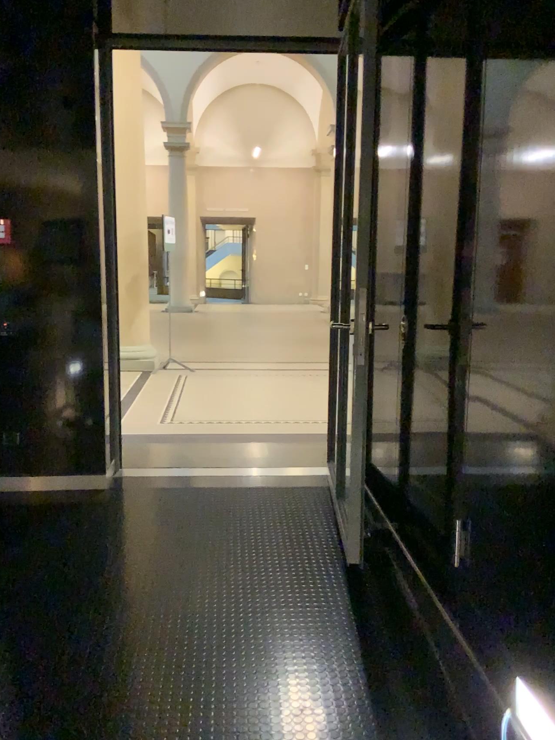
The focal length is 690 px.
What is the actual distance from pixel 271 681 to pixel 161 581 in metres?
0.80

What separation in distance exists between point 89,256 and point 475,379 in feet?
7.85

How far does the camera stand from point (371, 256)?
2.85 meters

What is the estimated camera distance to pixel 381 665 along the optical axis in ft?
8.07

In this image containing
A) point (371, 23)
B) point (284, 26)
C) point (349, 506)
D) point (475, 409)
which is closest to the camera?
point (475, 409)

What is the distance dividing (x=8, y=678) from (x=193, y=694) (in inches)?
25.7

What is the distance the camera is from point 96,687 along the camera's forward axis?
2294mm

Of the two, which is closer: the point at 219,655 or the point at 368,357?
the point at 219,655

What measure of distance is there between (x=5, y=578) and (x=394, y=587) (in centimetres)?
165

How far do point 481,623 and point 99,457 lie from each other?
2.51 metres

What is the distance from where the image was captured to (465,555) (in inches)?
89.5

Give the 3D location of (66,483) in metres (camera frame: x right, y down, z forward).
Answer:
(-1.21, 0.66, 3.96)

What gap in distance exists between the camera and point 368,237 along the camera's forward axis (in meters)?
2.82

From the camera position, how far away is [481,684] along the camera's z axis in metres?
2.09

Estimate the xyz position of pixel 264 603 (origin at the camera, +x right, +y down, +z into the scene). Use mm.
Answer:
(-52, 946, 2804)

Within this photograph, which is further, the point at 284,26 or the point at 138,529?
the point at 284,26

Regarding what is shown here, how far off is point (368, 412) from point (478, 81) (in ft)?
4.56

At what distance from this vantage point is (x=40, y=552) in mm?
3156

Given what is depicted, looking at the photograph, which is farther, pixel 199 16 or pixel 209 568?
pixel 199 16

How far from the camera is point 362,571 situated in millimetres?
3091

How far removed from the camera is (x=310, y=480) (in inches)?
169

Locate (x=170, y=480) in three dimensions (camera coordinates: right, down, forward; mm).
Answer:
(-660, 682, 4250)

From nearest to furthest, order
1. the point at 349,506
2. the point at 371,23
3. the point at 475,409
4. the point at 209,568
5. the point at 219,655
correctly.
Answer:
the point at 475,409 → the point at 219,655 → the point at 371,23 → the point at 209,568 → the point at 349,506
